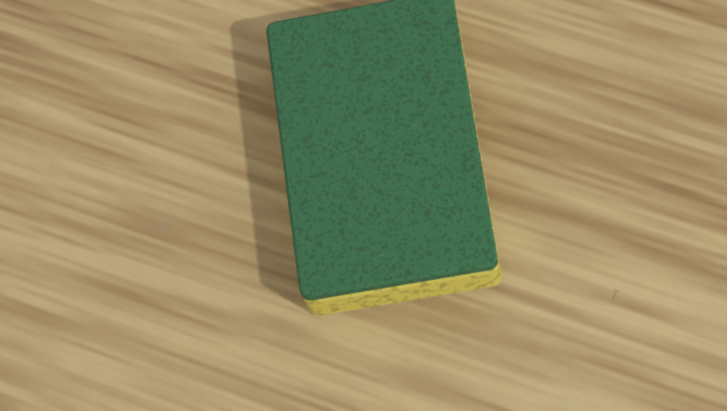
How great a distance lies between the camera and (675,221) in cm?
60.7

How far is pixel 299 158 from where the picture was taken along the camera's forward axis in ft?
1.988

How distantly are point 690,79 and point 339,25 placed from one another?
12.1 centimetres

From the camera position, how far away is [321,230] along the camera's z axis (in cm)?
59.6

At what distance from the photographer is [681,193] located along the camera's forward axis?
610mm

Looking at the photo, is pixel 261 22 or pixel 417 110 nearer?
pixel 417 110

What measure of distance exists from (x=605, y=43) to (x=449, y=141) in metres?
0.072

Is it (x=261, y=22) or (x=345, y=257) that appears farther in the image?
(x=261, y=22)

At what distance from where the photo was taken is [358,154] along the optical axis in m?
0.604

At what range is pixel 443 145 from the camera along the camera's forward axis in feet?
1.971

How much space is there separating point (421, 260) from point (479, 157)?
40 millimetres

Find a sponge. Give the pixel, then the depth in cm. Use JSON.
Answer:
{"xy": [381, 156], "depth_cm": 60.2}

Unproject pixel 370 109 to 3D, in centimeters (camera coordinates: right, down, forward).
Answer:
(0.2, -3.2, 60.9)

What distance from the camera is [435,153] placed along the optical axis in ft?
1.969

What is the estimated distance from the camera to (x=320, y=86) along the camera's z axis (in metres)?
0.614

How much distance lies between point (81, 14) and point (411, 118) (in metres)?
0.137

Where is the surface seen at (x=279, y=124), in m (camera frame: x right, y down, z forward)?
(-0.028, -0.027, 0.612)
